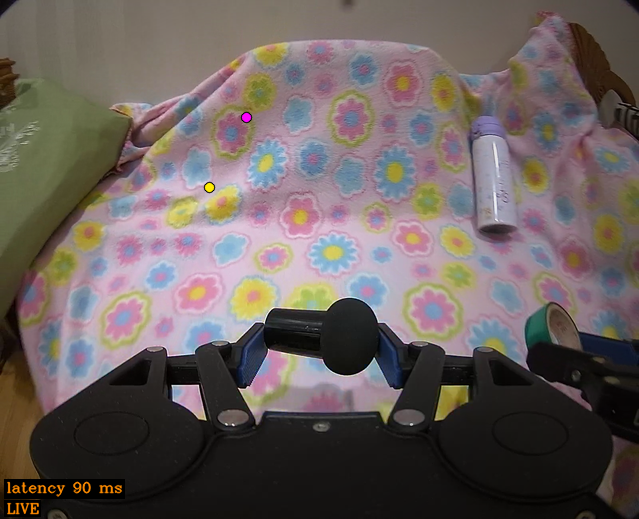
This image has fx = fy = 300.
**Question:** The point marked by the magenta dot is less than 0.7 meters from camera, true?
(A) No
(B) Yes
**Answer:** B

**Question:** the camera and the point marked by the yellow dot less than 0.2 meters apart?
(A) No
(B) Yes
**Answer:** A

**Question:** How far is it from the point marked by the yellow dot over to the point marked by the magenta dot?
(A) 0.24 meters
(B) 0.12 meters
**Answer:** B

